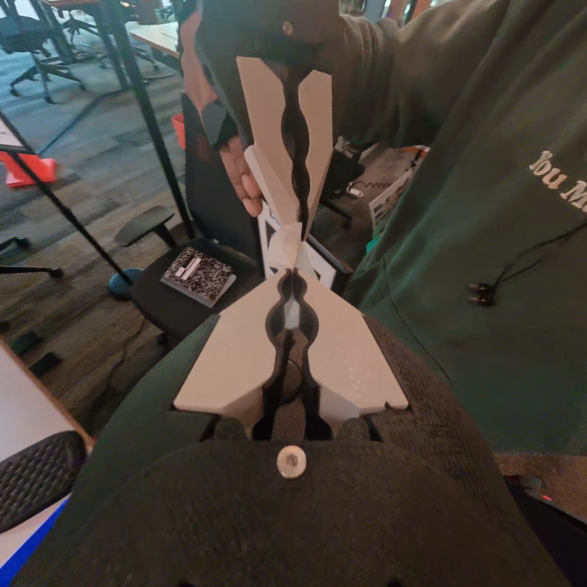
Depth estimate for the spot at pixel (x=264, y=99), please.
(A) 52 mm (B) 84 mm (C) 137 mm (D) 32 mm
C
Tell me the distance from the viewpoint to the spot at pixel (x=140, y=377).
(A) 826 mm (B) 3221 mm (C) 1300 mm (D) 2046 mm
C
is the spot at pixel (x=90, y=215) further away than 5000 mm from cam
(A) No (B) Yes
A
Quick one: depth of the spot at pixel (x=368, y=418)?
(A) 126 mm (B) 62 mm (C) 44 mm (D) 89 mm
B
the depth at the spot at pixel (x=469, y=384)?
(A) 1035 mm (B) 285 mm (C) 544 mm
B
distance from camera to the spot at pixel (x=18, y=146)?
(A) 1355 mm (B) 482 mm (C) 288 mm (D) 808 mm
D
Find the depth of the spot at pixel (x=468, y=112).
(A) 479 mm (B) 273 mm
B
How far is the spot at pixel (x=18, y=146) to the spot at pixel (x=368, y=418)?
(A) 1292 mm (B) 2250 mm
A
